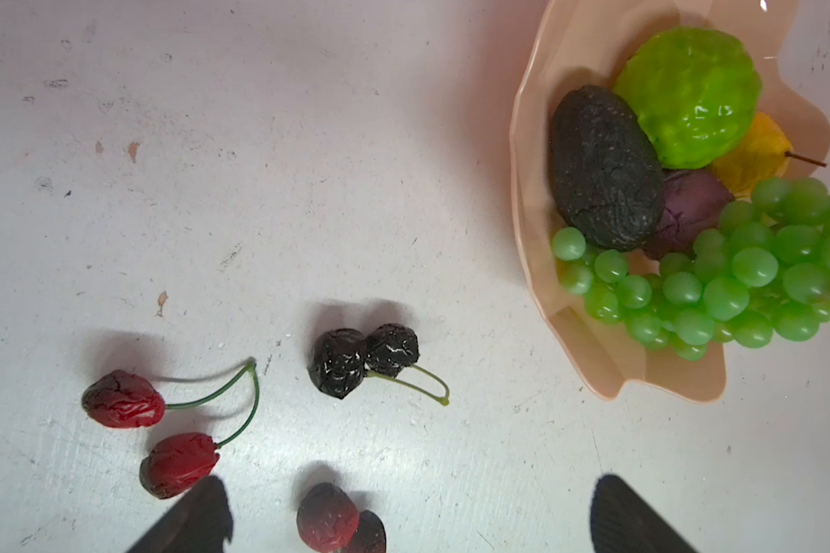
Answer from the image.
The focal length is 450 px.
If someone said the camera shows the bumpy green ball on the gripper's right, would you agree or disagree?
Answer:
agree
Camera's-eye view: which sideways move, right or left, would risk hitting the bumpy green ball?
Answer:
right
